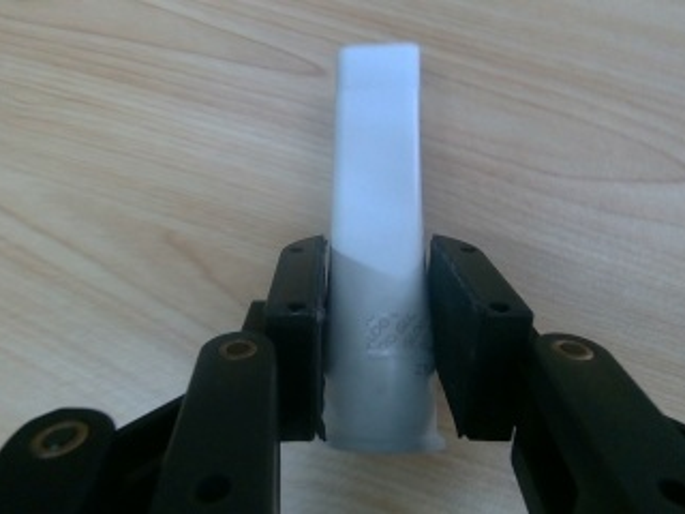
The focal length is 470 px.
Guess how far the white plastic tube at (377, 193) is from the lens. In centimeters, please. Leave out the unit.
9.8

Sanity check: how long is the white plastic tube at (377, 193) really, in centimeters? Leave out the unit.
8.5

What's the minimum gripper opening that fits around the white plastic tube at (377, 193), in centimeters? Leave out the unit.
1.9

